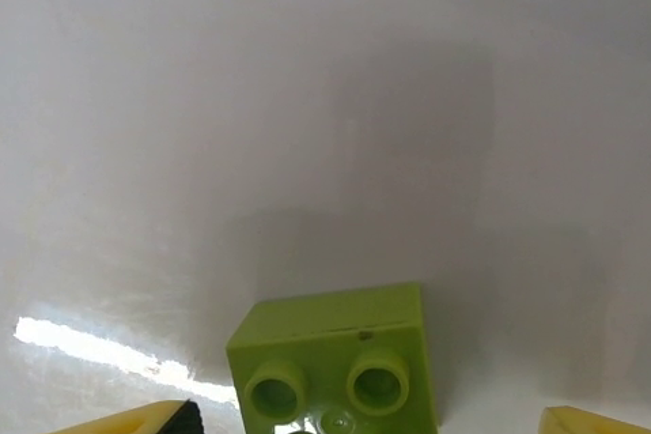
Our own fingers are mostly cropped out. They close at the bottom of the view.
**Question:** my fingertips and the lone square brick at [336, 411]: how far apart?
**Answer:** 1.2 centimeters

